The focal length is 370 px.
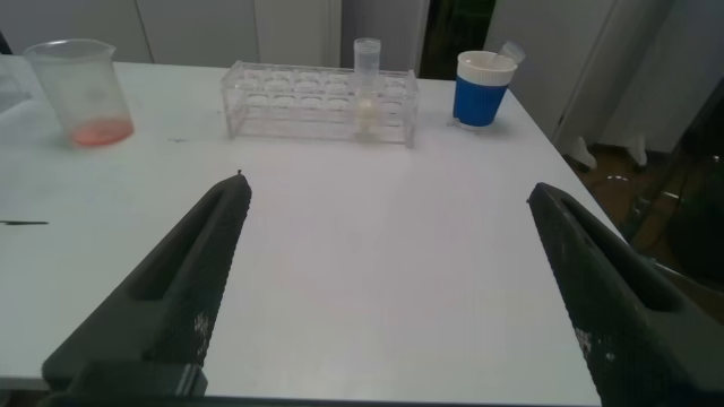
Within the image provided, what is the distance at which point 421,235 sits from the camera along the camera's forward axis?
0.354 metres

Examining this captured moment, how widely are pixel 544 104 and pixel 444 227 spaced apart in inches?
56.34

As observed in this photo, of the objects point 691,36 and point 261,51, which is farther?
point 691,36

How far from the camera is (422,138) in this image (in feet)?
1.627

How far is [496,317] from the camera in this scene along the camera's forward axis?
0.291 metres

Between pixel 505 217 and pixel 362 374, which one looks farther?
pixel 505 217

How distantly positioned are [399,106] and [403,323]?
29.0 centimetres

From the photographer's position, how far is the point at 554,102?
151.4 centimetres

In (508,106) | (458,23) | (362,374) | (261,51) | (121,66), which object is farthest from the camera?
(458,23)

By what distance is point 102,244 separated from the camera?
32.6cm

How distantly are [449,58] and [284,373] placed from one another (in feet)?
9.105

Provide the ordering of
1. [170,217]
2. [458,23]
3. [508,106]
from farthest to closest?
[458,23], [508,106], [170,217]

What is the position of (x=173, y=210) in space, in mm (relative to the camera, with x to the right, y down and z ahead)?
(-184, 3, 364)

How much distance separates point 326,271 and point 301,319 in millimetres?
49

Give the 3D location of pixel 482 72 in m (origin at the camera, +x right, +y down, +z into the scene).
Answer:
(0.157, -0.171, 0.464)

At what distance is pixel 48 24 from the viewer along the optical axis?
3.917 feet

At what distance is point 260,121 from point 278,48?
2.934 ft

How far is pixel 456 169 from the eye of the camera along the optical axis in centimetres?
44.4

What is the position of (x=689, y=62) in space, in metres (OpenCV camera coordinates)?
(1.428, -0.626, 1.570)

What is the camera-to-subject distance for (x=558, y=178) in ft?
1.441

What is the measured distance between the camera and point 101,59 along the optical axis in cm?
40.3

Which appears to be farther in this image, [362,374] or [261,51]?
[261,51]

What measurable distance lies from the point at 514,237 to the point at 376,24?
103.9 centimetres
